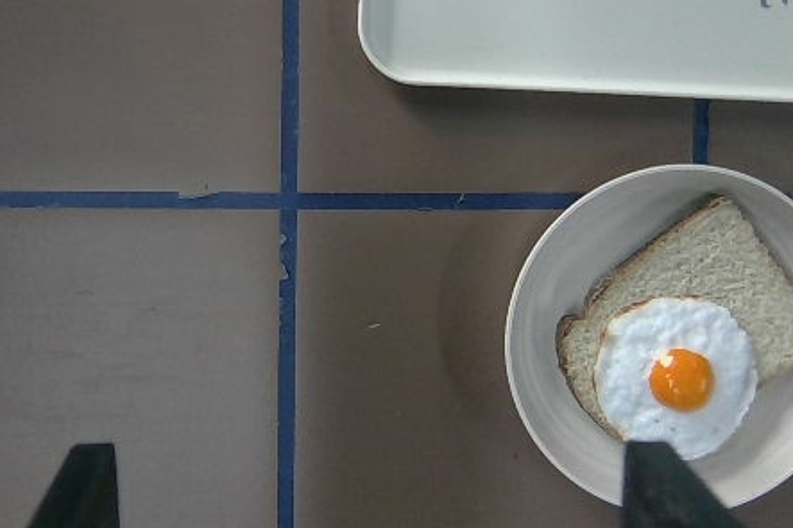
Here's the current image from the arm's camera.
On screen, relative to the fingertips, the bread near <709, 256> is higher.
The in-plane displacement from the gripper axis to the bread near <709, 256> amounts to 21.5 cm to the right and 2.8 cm down.
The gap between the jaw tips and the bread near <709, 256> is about 37.4 cm.
